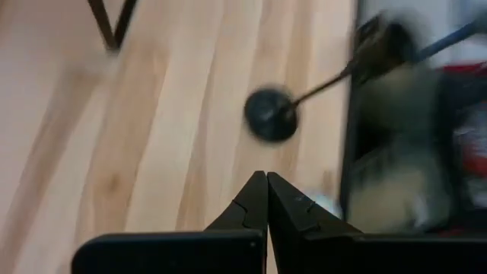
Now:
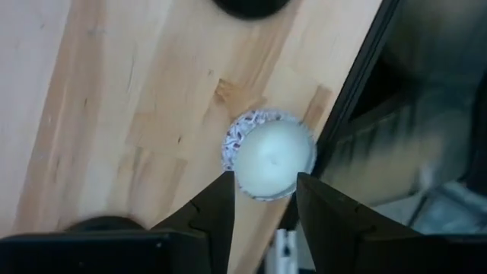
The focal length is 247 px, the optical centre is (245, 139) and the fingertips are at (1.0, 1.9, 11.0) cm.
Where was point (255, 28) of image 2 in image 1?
[280, 149]
